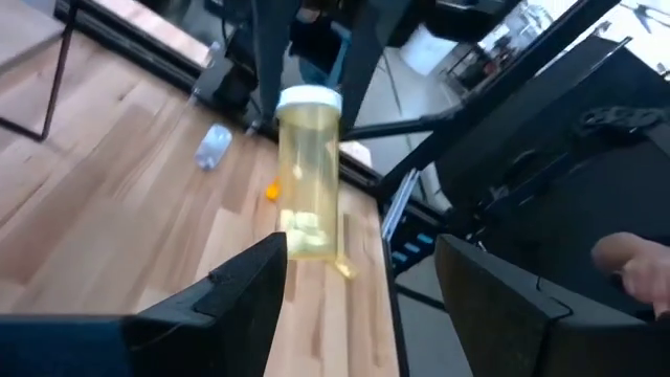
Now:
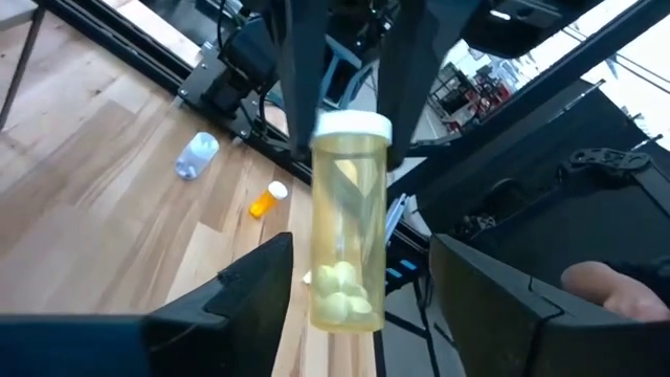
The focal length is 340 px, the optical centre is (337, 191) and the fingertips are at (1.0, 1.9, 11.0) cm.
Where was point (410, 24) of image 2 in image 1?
[351, 14]
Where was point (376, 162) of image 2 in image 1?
[329, 130]
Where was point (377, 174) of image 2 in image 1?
[331, 141]
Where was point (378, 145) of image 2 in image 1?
[329, 113]
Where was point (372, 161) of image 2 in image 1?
[325, 129]
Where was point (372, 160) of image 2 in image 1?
[325, 128]
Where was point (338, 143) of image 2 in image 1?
[295, 115]
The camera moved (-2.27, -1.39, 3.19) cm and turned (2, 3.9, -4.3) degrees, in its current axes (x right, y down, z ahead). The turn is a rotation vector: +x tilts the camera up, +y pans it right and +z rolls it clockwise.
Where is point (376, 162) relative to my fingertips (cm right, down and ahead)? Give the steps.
In image 1: (329, 130)
Lens distortion: small
Without the rotation = (329, 130) rotated by (-2, -3.9, 4.3) degrees = (310, 141)
Parallax in x = 310 - 376 = -66 px
Pixels from centre = 310 - 337 = -27 px
Depth = (focal length · move right - pixels from centre · move ahead) / parallax = (340 · (-2.27) - (-27) · 3.19) / (-66) = (-771.8 - (-86.13)) / (-66) = -685.67 / (-66) = 10.4 cm
Right of the camera = (x - centre x) · depth / focal length = (376 - 337) · 10.4 / 340 = 1.2 cm
Down from the camera = (y - centre y) · depth / focal length = (162 - 191) · 10.4 / 340 = -0.9 cm
From the fingertips = (right, down, depth) - fingertips = (1.2, -0.9, 10.4) - (1.0, 1.9, 11.0) = (0.2, -2.8, -0.6) cm
Between the fingers? no
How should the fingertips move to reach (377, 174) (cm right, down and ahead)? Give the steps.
In image 1: (331, 141)
Lens distortion: small
Without the rotation = (331, 141) rotated by (-2, -3.9, 4.3) degrees = (311, 152)
Parallax in x = 311 - 377 = -66 px
Pixels from centre = 311 - 337 = -26 px
Depth = (focal length · move right - pixels from centre · move ahead) / parallax = (340 · (-2.27) - (-26) · 3.19) / (-66) = (-771.8 - (-82.94)) / (-66) = -688.86 / (-66) = 10.4 cm
Right of the camera = (x - centre x) · depth / focal length = (377 - 337) · 10.4 / 340 = 1.2 cm
Down from the camera = (y - centre y) · depth / focal length = (174 - 191) · 10.4 / 340 = -0.5 cm
From the fingertips = (right, down, depth) - fingertips = (1.2, -0.5, 10.4) - (1.0, 1.9, 11.0) = (0.2, -2.4, -0.6) cm
Between the fingers? no
